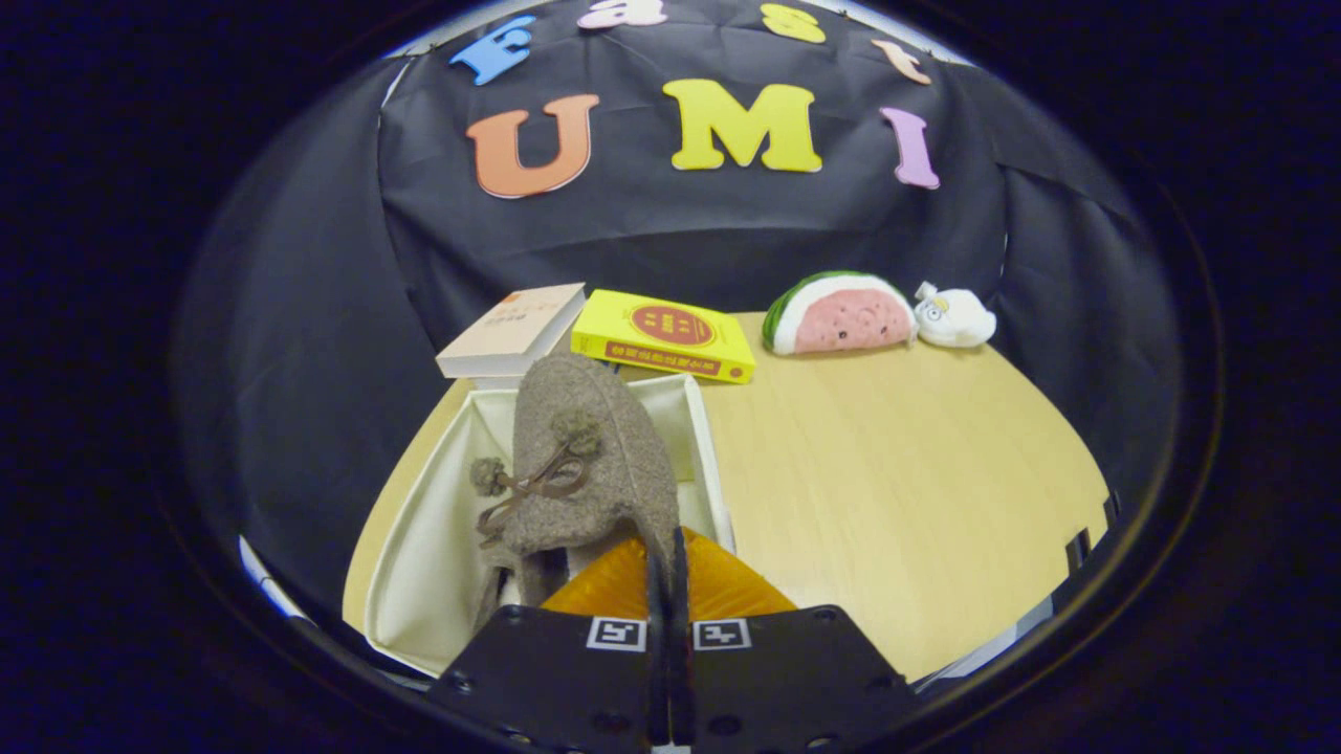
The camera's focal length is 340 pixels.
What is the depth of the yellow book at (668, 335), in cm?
49.4
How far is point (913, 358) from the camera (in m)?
0.51
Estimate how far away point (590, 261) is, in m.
0.73
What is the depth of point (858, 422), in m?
0.40
